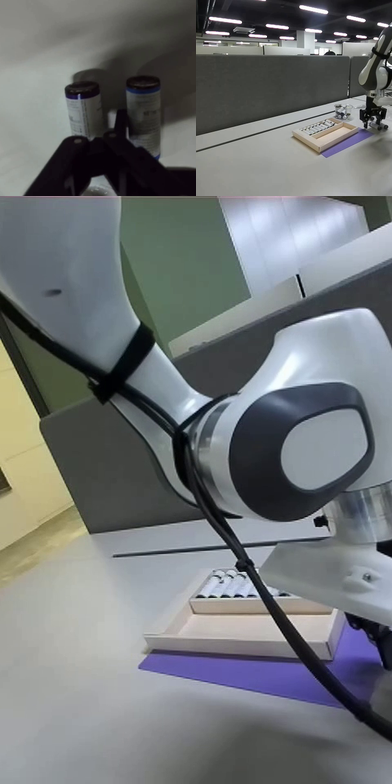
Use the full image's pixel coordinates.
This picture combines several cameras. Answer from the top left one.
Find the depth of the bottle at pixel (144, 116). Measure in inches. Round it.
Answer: 6 in
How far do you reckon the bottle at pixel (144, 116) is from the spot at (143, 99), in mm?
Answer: 12 mm
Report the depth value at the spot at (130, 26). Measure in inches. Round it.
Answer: 6 in
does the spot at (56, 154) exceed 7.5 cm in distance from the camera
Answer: Yes
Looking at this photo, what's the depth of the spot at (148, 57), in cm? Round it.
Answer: 15 cm
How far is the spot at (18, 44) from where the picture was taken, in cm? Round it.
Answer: 16 cm
